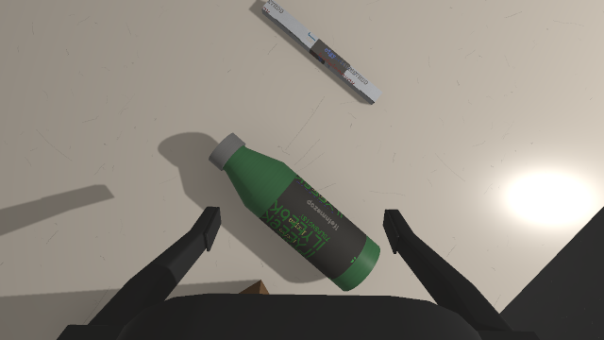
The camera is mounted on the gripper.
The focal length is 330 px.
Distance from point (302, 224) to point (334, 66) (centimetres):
14.4
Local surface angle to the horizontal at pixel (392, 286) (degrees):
0
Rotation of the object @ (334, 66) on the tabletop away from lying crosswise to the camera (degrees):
39
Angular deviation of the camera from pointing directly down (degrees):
5
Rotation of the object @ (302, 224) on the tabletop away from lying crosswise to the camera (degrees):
41
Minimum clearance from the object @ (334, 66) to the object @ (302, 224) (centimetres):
9.5
